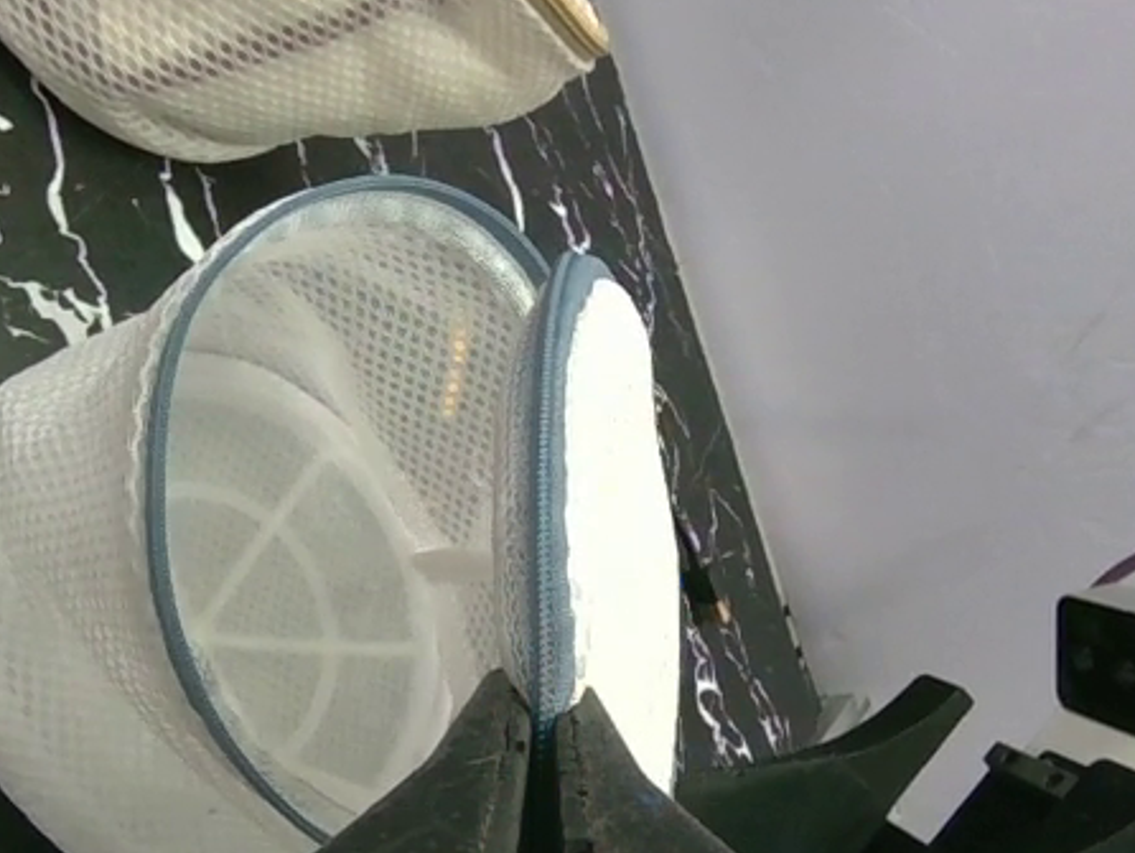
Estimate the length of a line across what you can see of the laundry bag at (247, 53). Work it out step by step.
True span ≈ 17.3 cm
Endpoints: (16, 53), (601, 53)
Span in pixels = 601 − 16 = 585 px
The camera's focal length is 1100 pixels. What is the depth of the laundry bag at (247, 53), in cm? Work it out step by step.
Distance from the camera = focal length × true span / span in pixels = 1100 × 17.3 / 585 = 32.5 cm
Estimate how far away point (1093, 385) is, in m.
0.600
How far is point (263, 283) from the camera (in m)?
0.198
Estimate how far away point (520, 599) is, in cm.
13.5
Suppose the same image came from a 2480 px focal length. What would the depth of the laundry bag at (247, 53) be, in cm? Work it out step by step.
Distance from the camera = focal length × true span / span in pixels = 2480 × 17.3 / 585 = 73.3 cm
